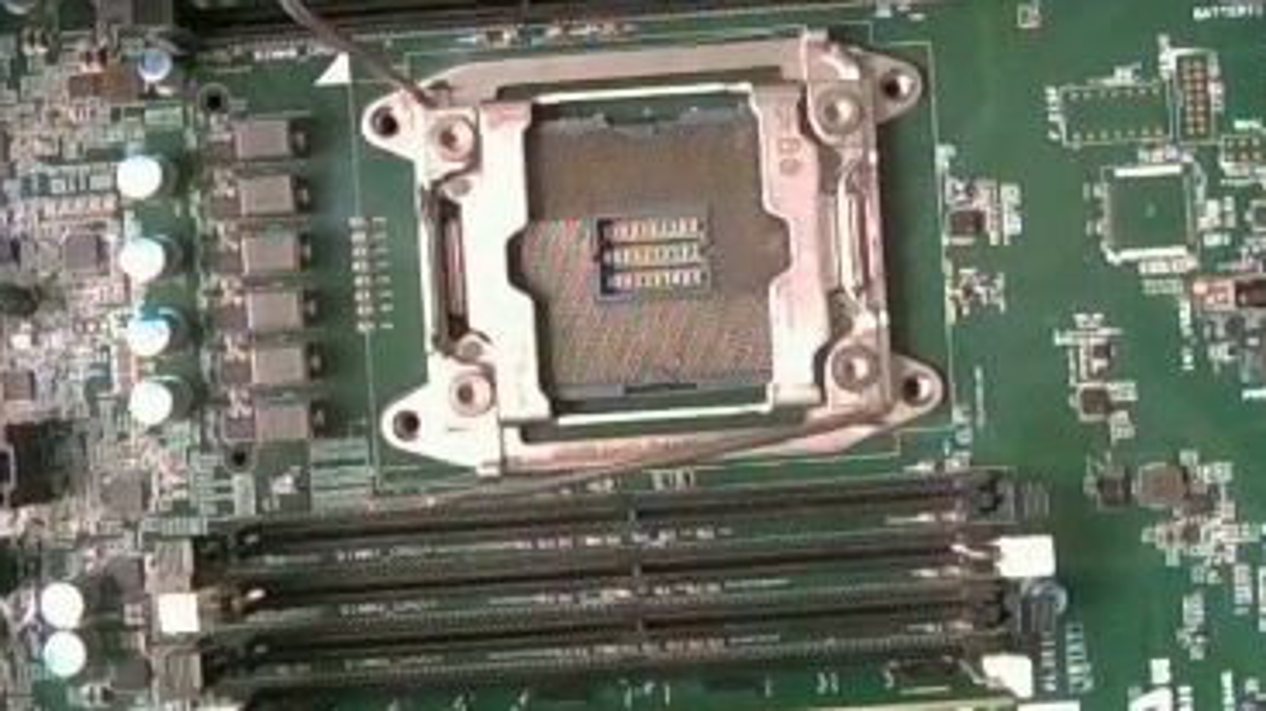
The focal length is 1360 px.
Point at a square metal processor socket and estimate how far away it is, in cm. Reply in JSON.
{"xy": [660, 260], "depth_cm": 25.4}
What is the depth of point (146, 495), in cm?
25.8
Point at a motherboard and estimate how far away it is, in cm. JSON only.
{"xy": [1160, 367], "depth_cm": 25.6}
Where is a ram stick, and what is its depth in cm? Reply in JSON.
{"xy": [574, 705], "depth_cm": 25.7}
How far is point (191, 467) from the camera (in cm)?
25.9
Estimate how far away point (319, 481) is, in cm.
25.8
